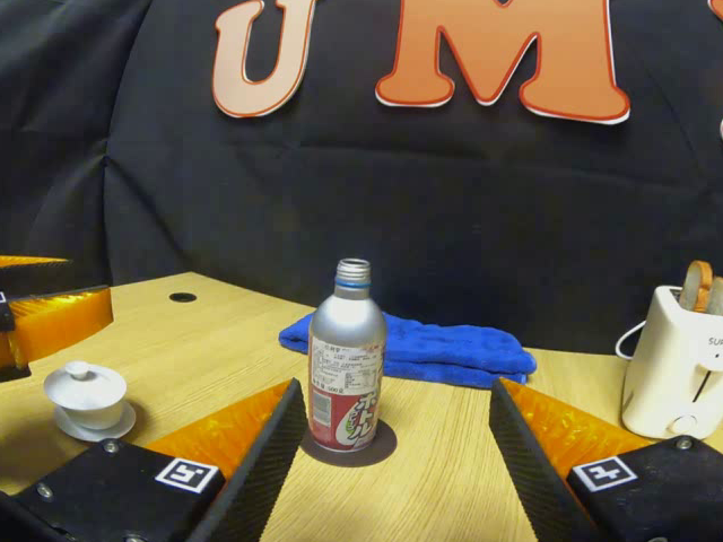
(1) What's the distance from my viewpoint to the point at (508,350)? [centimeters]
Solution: Depth: 45.4 cm.
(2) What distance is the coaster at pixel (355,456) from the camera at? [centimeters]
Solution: The depth is 29.1 cm.
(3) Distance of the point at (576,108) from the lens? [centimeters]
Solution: That's 36.6 cm.
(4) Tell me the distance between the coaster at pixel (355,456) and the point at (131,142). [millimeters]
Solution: About 799 mm, straight-line.
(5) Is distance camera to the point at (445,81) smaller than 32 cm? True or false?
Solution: False.
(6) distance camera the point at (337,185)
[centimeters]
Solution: I'd estimate 54.9 cm.
